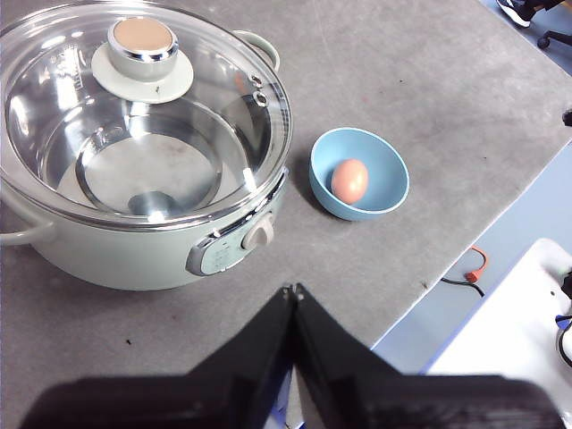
Where in the image can you see the grey table?
x=500, y=125
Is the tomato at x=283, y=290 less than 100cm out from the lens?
I don't see the tomato anywhere in the frame.
